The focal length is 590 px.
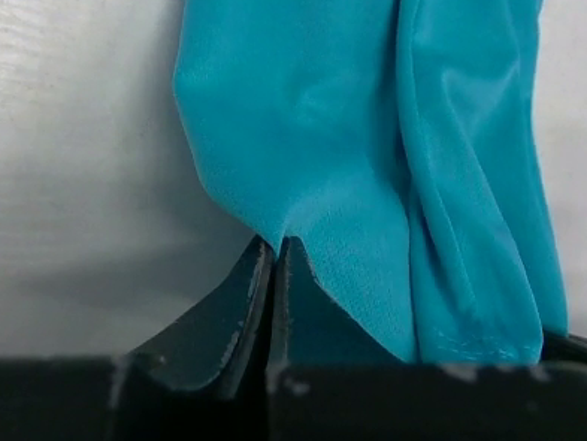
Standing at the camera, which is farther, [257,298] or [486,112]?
[486,112]

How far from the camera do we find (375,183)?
0.221 metres

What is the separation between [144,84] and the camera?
0.186 meters

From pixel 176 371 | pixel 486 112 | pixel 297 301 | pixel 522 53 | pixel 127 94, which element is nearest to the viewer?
pixel 176 371

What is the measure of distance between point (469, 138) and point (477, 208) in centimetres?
3.2

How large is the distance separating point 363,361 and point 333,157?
14.0 centimetres

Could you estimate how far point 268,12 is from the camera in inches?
7.69

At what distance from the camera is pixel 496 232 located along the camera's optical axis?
23.3 centimetres

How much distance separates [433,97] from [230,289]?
0.496 ft

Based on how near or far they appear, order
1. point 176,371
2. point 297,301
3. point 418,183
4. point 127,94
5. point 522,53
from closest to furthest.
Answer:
point 176,371 < point 297,301 < point 127,94 < point 418,183 < point 522,53

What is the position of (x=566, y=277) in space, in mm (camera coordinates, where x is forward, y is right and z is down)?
(353, 164, 34)

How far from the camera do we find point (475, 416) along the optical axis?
0.104ft

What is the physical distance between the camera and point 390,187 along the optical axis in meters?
0.225

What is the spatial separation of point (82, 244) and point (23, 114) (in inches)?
1.69

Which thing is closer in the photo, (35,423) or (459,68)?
(35,423)

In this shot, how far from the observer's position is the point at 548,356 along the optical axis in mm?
238

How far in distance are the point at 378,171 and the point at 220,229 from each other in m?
0.064

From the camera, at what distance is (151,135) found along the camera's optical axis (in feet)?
0.624

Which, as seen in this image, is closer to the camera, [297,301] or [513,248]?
[297,301]

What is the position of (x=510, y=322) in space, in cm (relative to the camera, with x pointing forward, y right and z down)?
(23.5, 8.6, 4.0)

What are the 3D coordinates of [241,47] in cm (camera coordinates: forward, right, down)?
(18.9, -1.7, -5.7)

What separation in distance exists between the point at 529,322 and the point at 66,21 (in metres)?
0.200

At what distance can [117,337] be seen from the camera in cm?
19.4
